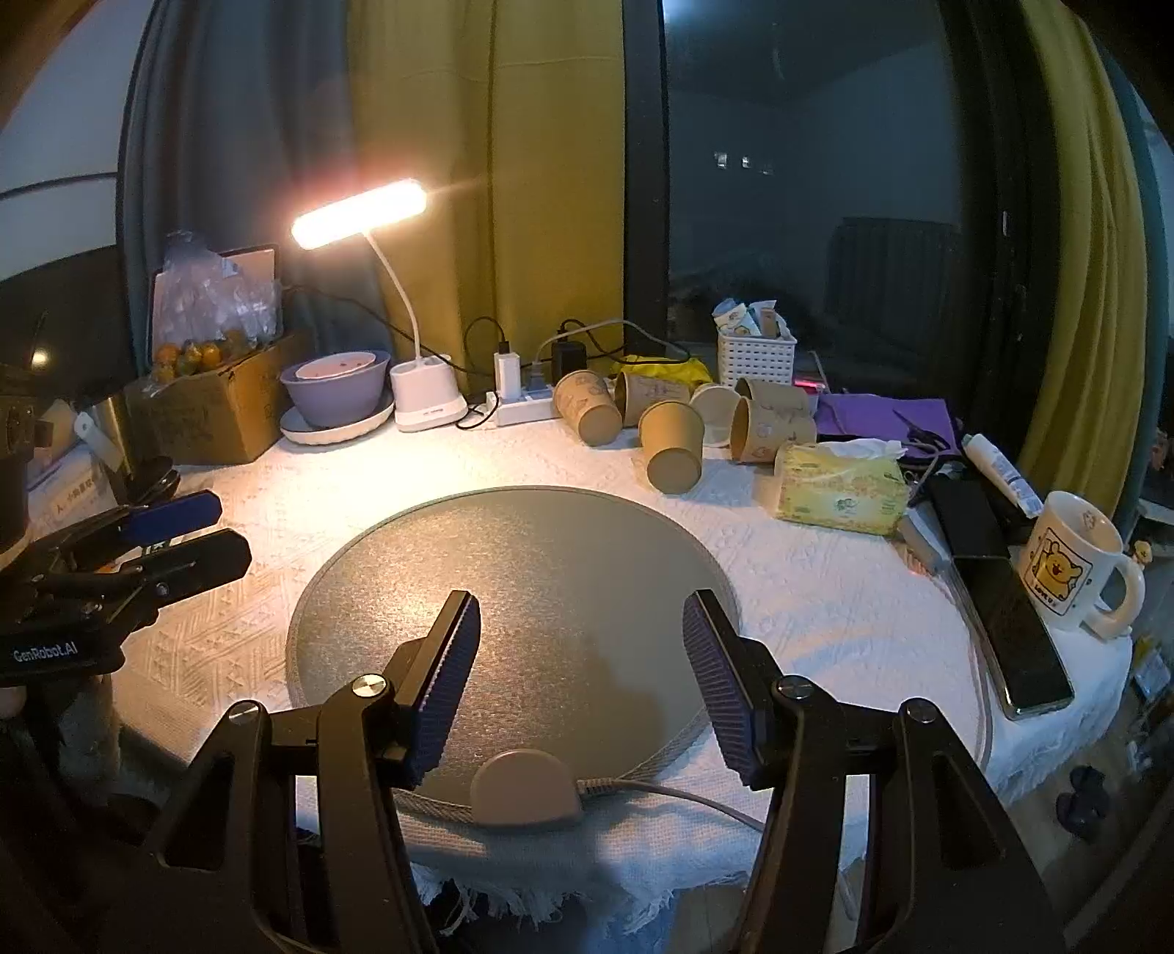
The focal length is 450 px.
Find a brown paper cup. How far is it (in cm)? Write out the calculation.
Pixel: (670, 425)
Edge pixels: (643, 447), (701, 447)
Apparent size = 701 - 643 = 58 px
Real size ≈ 5.4 cm
Distance from the camera = focal length · real size / apparent size = 450 · 5.4 / 58 = 41.9 cm
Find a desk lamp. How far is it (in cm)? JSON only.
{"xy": [425, 389], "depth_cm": 59.2}
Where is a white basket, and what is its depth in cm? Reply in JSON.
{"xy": [768, 359], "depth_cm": 52.3}
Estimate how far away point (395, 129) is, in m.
0.41
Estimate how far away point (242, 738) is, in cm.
5.2
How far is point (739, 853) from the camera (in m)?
0.14
